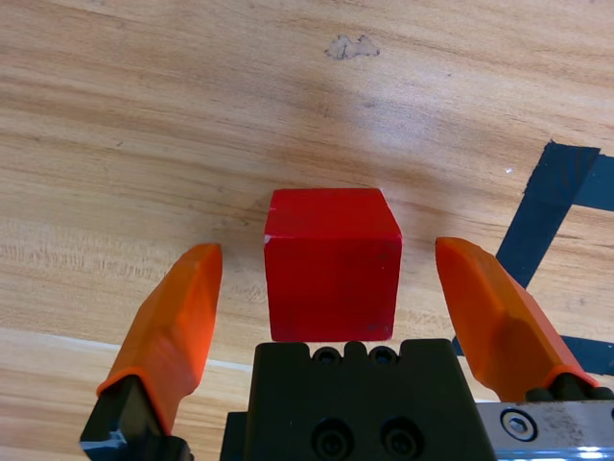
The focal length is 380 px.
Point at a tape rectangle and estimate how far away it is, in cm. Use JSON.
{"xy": [566, 221], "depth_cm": 14.9}
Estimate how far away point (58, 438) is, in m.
0.211
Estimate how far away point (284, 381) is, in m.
0.073
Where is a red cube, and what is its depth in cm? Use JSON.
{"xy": [331, 262], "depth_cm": 10.7}
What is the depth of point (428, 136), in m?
0.134
